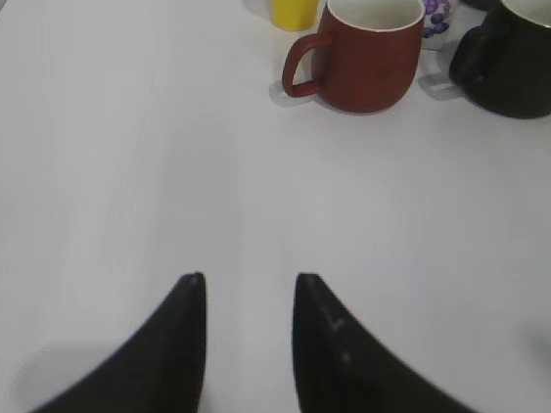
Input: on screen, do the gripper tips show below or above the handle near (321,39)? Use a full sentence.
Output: In the picture, the gripper tips are below the handle near (321,39).
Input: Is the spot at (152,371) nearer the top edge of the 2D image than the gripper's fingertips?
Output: No.
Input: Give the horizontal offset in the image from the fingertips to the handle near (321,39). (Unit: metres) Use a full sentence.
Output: Taken left-right from the claw, the handle near (321,39) is located 0.061 m right.
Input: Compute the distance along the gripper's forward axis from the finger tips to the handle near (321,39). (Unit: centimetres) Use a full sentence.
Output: Depth-wise, along the approach, the handle near (321,39) lies in front of the fingers by 29.7 cm.
